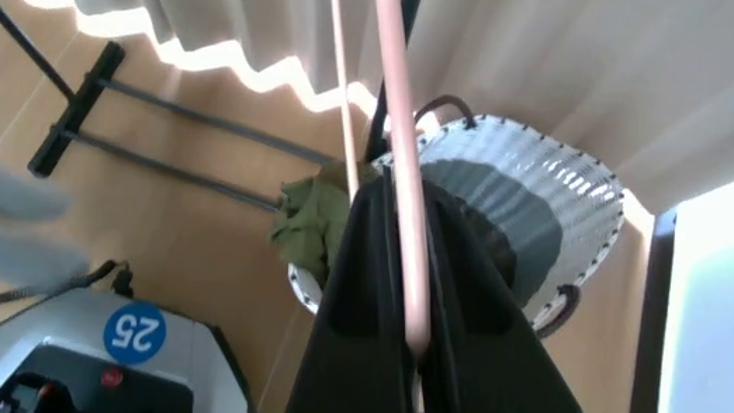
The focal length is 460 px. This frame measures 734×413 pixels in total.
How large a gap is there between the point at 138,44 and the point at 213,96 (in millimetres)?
238

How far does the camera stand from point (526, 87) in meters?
1.006

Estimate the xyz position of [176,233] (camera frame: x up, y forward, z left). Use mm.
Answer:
(-63, 1046, 438)

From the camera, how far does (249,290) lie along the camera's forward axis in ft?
3.379

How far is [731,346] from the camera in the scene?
2.862 feet

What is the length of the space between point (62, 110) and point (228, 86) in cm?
39.7

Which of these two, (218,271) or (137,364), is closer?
(137,364)

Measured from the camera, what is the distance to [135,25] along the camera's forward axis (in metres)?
1.147

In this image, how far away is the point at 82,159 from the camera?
1070mm

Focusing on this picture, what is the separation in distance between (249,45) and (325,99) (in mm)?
220

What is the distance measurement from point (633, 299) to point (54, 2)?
1642mm

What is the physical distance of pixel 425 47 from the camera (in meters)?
1.011

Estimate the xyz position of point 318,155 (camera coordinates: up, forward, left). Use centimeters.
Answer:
(12.6, 112.4, 12.0)

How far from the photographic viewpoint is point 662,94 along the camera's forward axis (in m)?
0.885

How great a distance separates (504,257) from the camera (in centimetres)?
96.9

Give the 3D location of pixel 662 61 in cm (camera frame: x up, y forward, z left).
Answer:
(26.4, 82.1, -53.6)

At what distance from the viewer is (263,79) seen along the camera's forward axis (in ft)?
3.812

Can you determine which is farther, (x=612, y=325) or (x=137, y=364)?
(x=612, y=325)

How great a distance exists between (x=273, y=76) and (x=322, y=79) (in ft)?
0.437

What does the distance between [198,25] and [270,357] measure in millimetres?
789

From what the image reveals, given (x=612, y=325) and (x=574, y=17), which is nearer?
(x=574, y=17)
